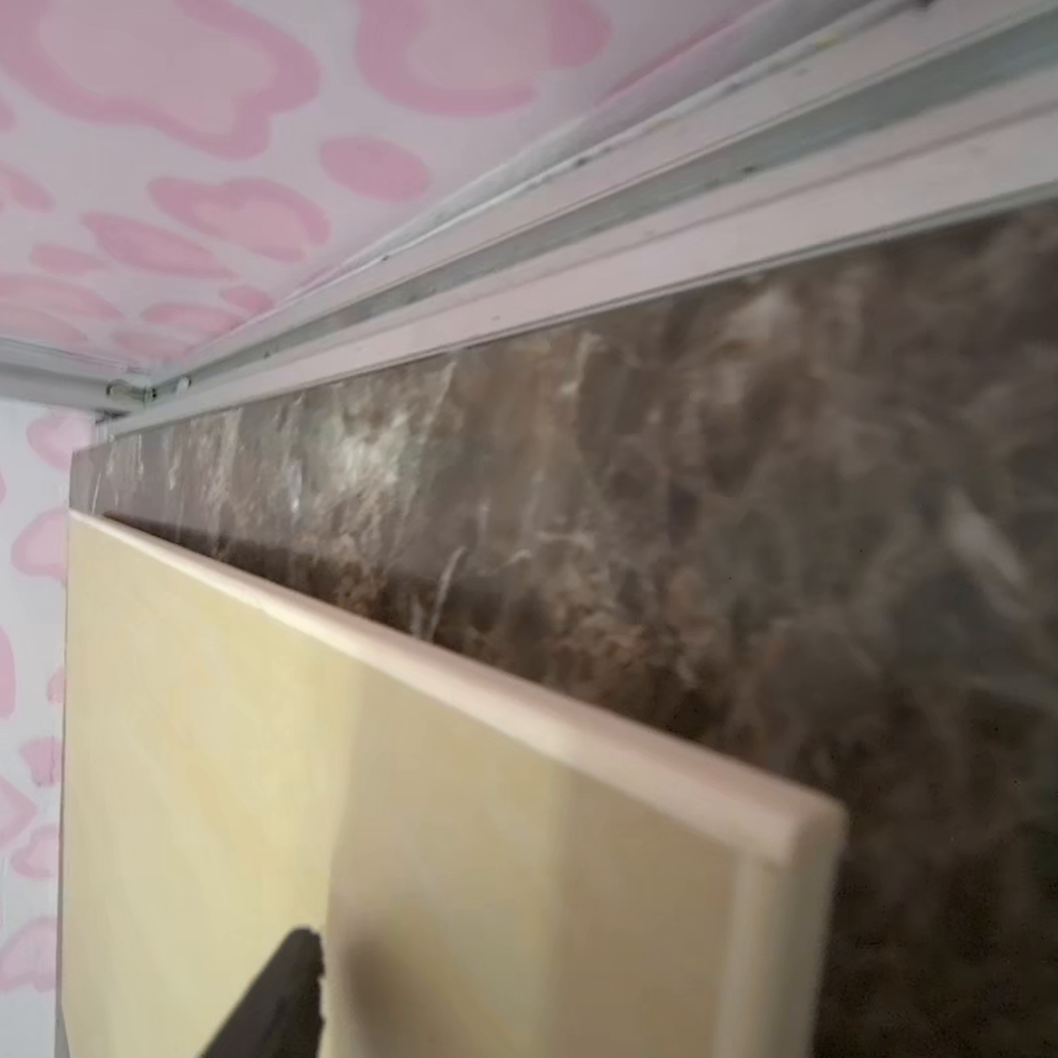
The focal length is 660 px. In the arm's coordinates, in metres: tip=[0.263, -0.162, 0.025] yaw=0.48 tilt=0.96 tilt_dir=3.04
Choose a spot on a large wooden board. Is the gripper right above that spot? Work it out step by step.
Large wooden board: pixel (381, 817)
Going straight down, the gripper lands at: (480, 965)
Offset right in the image: about -0.008 m
Offset up in the image: about 0.020 m
Image right, in the arm's axes = (cos(yaw), sin(yaw)) = (cos(0.48), sin(0.48)) = (0.887, 0.462)
Image up, in the arm's axes = (-sin(yaw), cos(yaw)) = (-0.462, 0.887)
Move = offset right * image right + offset up * image up = -0.008 * (0.887, 0.462) + 0.020 * (-0.462, 0.887) = (-0.016, 0.014) m
Goal = tip + move = (0.263, -0.162) + (-0.016, 0.014) = (0.247, -0.148) m
Distance to move = sqrt((-0.016)^2 + 0.014^2) = 0.021 m
Lined up (within 0.02 m)? 0.021 >= 0.02, so no
